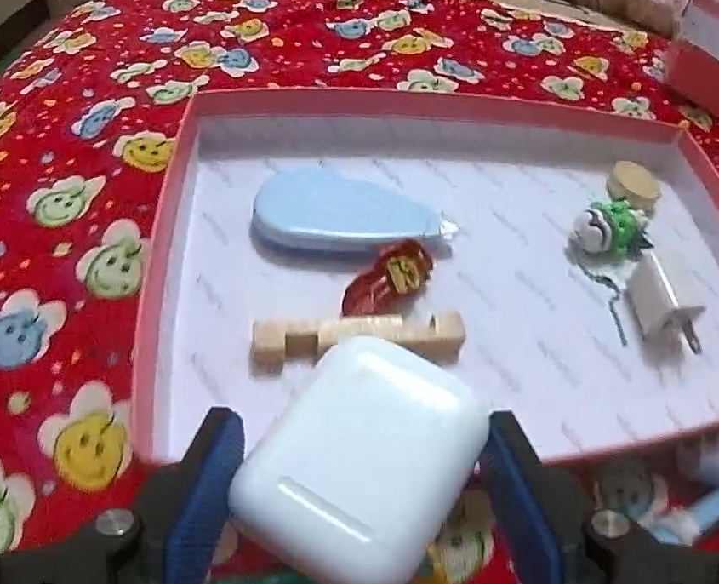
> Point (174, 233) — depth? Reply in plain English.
Point (174, 233) has a depth from the camera of 19.6 centimeters.
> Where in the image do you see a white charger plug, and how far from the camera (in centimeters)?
(664, 301), 18.9 centimeters
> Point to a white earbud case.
(358, 467)
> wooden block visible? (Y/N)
Y
